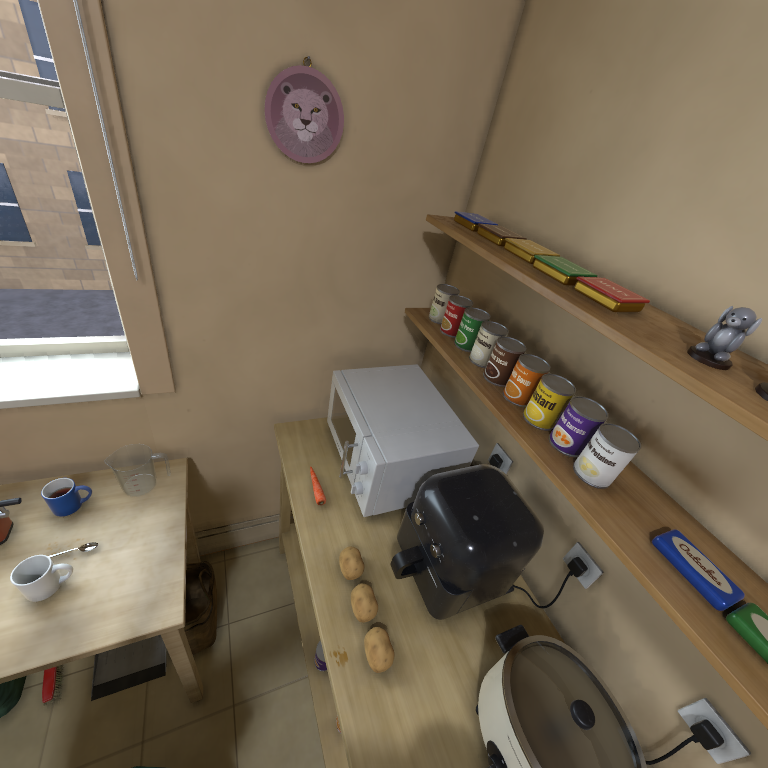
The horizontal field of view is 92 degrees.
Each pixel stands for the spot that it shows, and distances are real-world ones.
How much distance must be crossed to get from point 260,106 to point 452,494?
1070 millimetres

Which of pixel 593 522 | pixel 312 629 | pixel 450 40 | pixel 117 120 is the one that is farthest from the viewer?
pixel 312 629

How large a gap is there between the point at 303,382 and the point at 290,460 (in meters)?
0.31

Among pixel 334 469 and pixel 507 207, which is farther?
pixel 334 469

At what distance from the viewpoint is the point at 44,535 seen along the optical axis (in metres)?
1.10

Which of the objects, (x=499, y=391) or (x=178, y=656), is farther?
(x=178, y=656)

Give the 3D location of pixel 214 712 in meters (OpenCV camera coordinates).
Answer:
(-0.648, 1.255, 1.410)

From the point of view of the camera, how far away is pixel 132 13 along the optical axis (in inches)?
29.04

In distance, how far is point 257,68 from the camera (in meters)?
0.85

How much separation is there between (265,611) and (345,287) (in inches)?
59.62

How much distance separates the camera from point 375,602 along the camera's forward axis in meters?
0.96

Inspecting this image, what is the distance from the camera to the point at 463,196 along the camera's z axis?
1229 mm

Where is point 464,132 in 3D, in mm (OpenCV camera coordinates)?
(242, -755, 1107)

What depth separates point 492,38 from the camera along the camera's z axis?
988mm

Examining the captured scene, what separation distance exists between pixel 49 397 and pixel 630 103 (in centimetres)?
166.1

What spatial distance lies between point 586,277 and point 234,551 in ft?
6.49

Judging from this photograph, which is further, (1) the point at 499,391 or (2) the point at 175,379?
(2) the point at 175,379

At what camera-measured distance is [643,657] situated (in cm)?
82.6

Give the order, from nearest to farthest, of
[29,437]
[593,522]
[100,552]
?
[593,522]
[100,552]
[29,437]

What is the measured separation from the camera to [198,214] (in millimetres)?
985

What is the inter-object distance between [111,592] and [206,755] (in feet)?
2.68

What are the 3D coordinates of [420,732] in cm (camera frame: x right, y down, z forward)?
(7.9, 75.6, 80.0)

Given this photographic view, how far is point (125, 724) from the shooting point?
4.404ft
